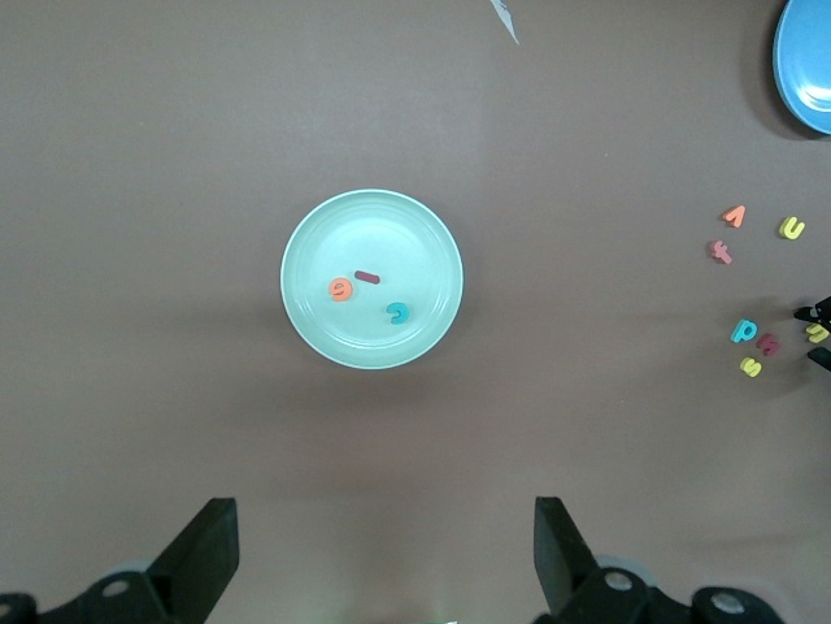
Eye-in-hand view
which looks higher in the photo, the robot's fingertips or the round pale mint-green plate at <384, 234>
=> the round pale mint-green plate at <384, 234>
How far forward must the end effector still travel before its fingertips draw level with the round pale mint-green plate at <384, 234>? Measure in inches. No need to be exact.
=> 16
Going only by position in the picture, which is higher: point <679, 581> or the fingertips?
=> the fingertips
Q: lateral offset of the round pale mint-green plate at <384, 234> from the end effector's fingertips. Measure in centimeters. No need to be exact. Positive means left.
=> 3
